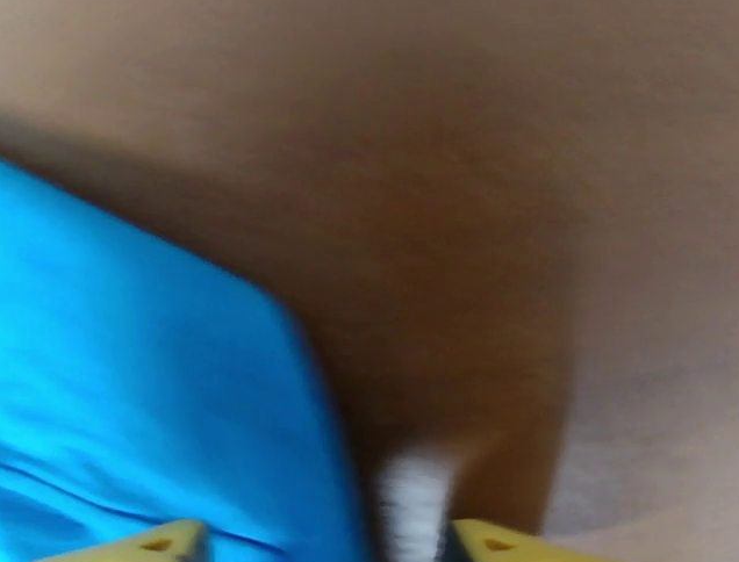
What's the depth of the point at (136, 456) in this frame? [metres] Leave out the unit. 0.087
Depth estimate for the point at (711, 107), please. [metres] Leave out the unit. 0.070
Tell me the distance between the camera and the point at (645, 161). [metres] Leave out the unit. 0.075
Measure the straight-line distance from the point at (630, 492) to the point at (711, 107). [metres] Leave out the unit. 0.082
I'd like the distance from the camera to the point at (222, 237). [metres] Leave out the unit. 0.087
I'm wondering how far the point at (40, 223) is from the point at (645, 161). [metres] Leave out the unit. 0.115
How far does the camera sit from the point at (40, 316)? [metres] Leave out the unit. 0.084
